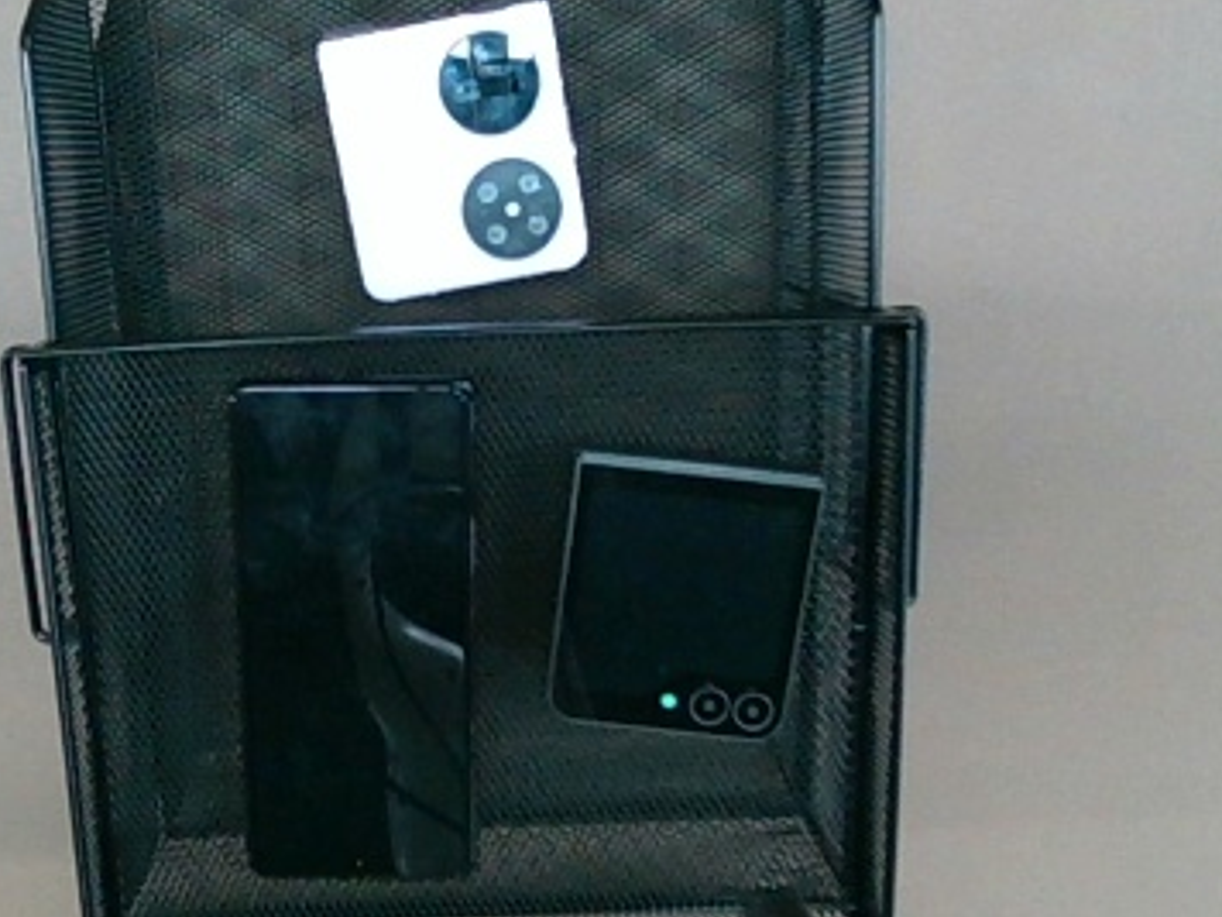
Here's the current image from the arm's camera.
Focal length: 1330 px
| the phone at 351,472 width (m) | 0.068 |
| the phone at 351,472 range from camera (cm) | 38.7 |
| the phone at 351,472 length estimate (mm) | 154 |
